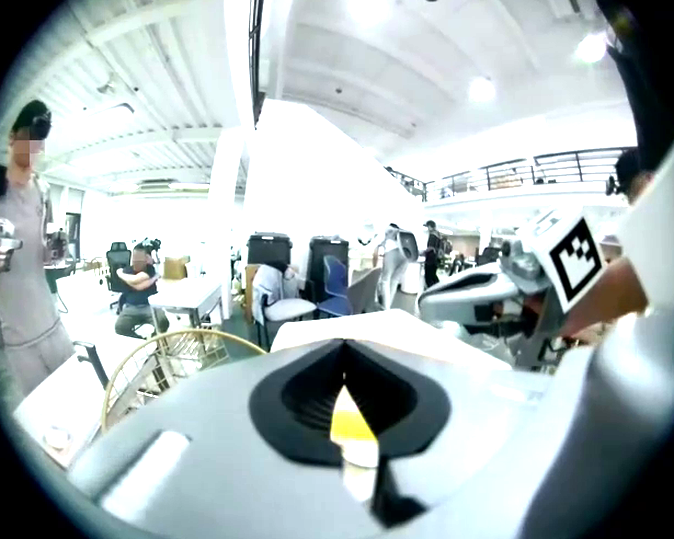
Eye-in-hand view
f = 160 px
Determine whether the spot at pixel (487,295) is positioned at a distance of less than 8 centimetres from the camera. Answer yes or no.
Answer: No
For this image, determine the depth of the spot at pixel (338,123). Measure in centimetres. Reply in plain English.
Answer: Its depth is about 511 centimetres.
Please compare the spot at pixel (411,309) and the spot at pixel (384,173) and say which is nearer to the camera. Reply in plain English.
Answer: The spot at pixel (411,309) is nearer the lens.
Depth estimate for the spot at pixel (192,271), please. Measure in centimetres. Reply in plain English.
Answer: Approximately 373 centimetres.
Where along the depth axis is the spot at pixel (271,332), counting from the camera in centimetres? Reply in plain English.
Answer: The spot at pixel (271,332) sits about 172 centimetres away.
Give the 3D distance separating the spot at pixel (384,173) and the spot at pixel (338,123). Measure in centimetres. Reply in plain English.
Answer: About 423 centimetres.
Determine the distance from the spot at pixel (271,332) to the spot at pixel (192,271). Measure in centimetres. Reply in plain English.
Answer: Close to 388 centimetres.
